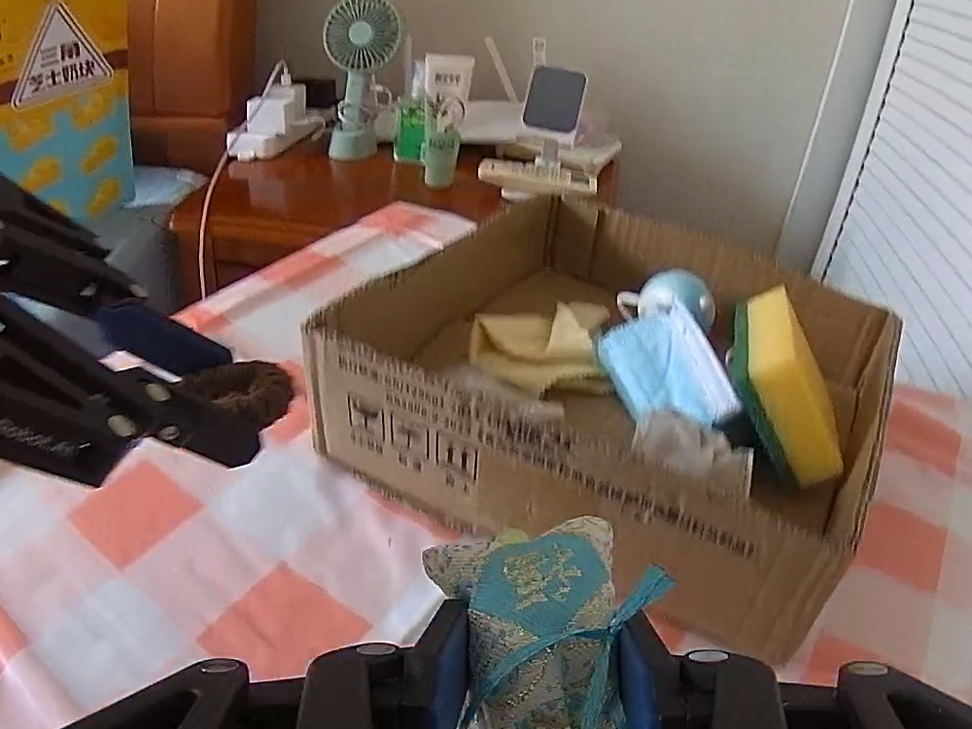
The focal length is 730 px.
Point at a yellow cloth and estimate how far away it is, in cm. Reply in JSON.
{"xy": [528, 351], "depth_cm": 39.7}
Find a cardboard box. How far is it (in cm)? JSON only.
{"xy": [754, 570], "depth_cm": 26.8}
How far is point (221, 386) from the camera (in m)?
0.221
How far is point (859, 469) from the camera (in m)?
0.313
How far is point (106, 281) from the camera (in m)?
0.206
